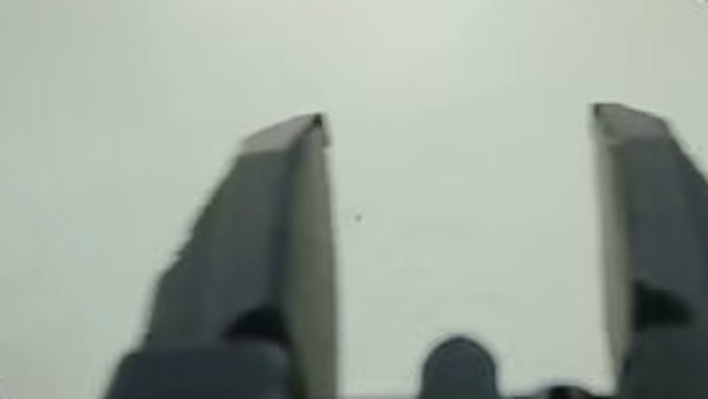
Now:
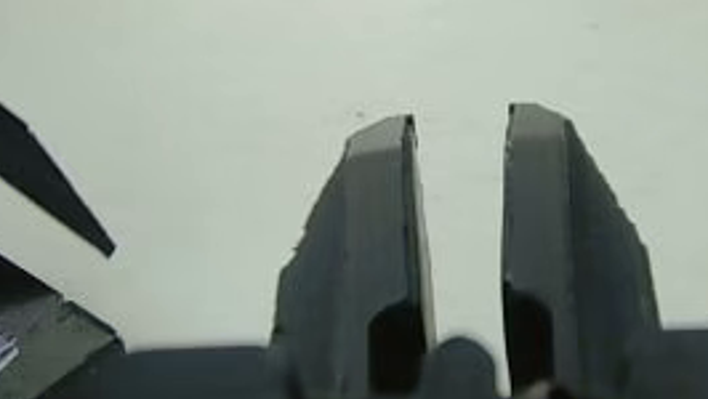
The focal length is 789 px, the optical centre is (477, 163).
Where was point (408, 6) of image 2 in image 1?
[413, 101]
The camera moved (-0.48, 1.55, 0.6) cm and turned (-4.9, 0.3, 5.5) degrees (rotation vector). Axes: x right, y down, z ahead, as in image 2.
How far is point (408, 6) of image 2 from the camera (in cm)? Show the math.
Match in image 1: (413, 101)
Lens distortion: small
Without the rotation = (413, 101) rotated by (4.9, -0.3, -5.5) degrees = (399, 39)
Disparity in y = 39 - 6 = 33 px
Pixels from centre = 39 - 163 = -124 px
Depth = (focal length · move down - pixels from centre · move ahead) / disparity = (789 · 1.55 - (-124) · 0.6) / 33 = (1222.95 - (-74.4)) / 33 = 1297.35 / 33 = 39.3 cm
